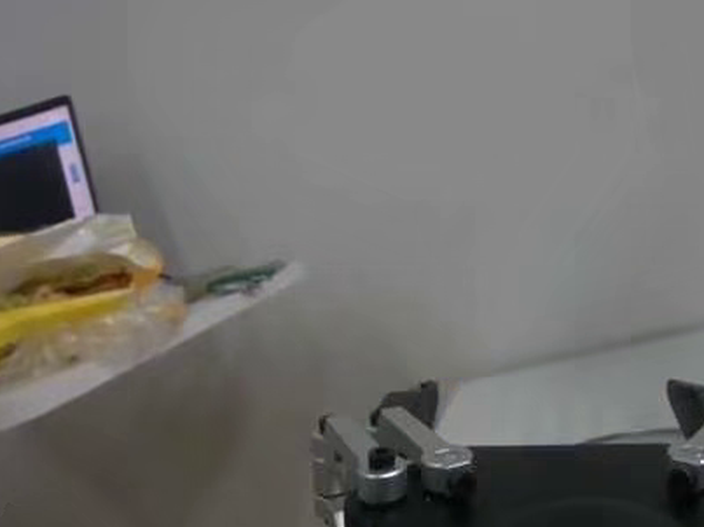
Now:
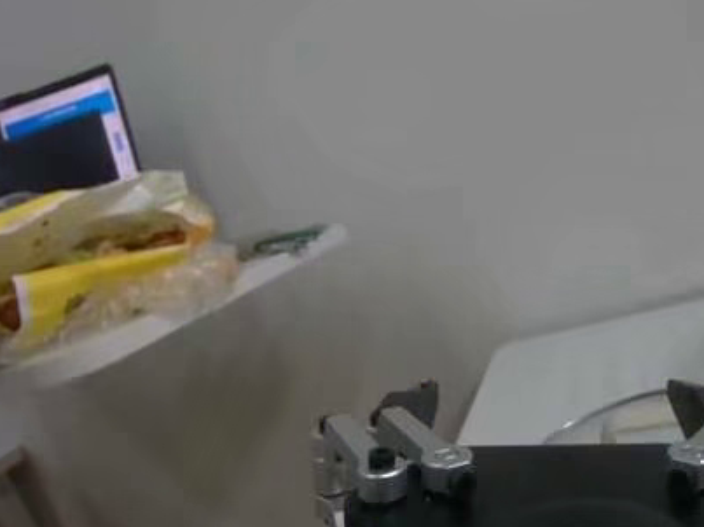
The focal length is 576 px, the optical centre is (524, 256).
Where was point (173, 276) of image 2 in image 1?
[114, 322]
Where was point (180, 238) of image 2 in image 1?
[125, 281]
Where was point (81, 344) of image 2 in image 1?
[9, 395]
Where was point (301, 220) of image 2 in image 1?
[263, 251]
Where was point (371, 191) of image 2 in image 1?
[333, 226]
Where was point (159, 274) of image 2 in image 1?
[99, 320]
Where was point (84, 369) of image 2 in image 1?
[11, 421]
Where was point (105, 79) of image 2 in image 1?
[63, 110]
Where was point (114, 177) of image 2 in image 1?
[65, 211]
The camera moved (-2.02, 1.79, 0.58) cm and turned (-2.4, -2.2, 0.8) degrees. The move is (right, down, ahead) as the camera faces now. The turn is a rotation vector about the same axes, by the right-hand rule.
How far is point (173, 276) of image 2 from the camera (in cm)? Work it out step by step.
In image 1: (114, 322)
Lens distortion: small
With the camera's turn undone = (114, 322) rotated by (2.4, 2.2, -0.8) degrees = (149, 302)
Shift in y = 302 - 276 = 26 px
Pixels from centre = 302 - 256 = 46 px
Depth = (focal length * move down - pixels from centre * move ahead) / shift = (576 * 1.79 - 46 * 0.58) / 26 = (1031.04 - 26.68) / 26 = 1004.36 / 26 = 38.6 cm
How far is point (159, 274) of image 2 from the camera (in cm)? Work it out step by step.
In image 1: (99, 320)
Lens distortion: small
With the camera's turn undone = (99, 320) rotated by (2.4, 2.2, -0.8) degrees = (135, 300)
Shift in y = 300 - 274 = 26 px
Pixels from centre = 300 - 256 = 44 px
Depth = (focal length * move down - pixels from centre * move ahead) / shift = (576 * 1.79 - 44 * 0.58) / 26 = (1031.04 - 25.52) / 26 = 1005.52 / 26 = 38.7 cm
